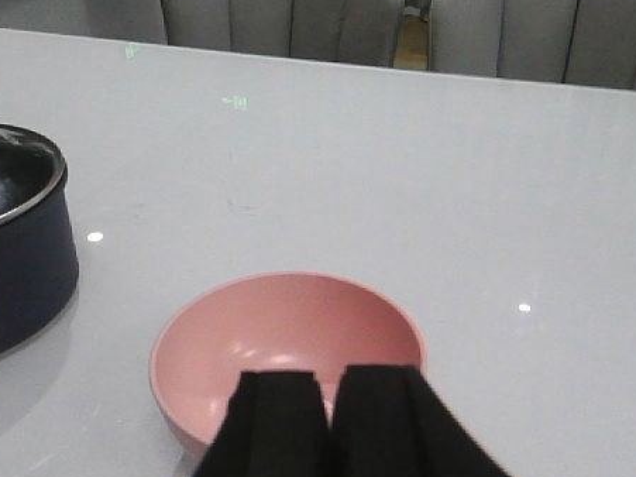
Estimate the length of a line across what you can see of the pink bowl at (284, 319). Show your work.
Physical size ≈ 14.2 cm
Edges: (152, 389), (401, 309)
Size in the image = √((401 - 152)² + (389 - 309)²) = 262 px
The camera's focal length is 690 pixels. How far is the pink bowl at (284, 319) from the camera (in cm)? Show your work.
Depth = focal length × physical size / size in the image = 690 × 14.2 / 262 = 37.4 cm
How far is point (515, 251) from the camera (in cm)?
52.5
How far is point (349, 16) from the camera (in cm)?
122.2
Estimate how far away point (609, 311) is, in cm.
46.4
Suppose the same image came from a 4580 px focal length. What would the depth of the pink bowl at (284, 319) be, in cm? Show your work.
Depth = focal length × physical size / size in the image = 4580 × 14.2 / 262 = 248.2 cm
